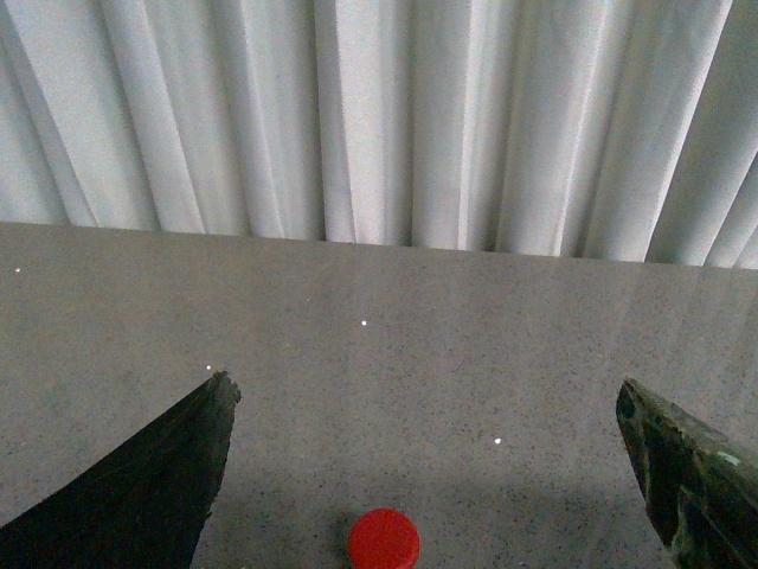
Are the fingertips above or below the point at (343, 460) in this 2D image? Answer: above
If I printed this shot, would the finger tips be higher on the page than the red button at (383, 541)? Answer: yes
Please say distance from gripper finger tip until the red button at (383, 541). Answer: about 180 millimeters
